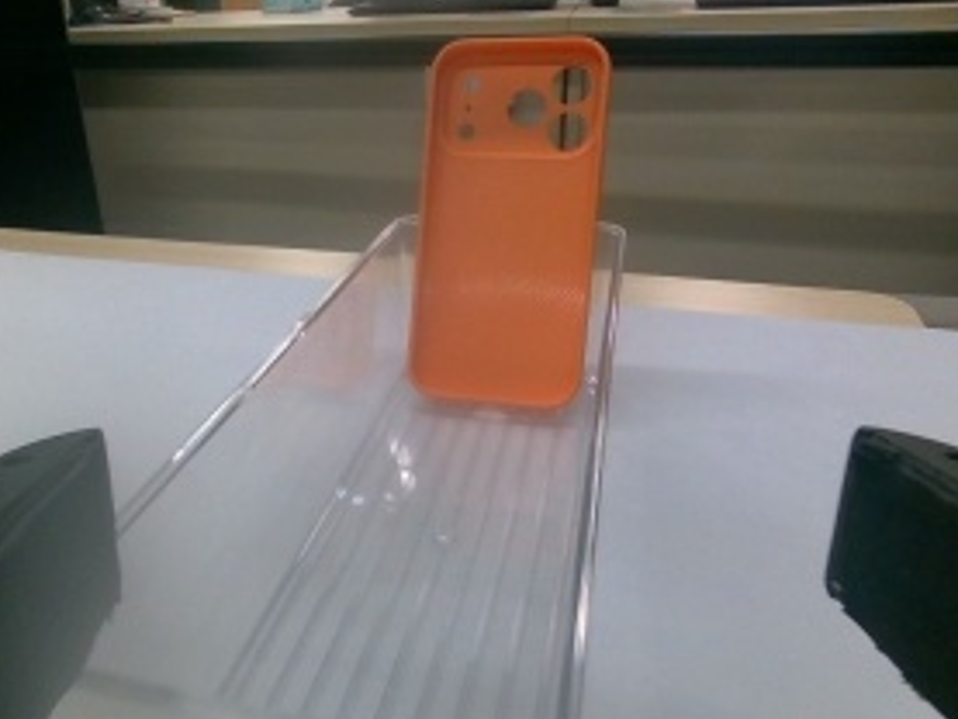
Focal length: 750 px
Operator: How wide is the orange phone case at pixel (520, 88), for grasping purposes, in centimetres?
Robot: Roughly 7.4cm
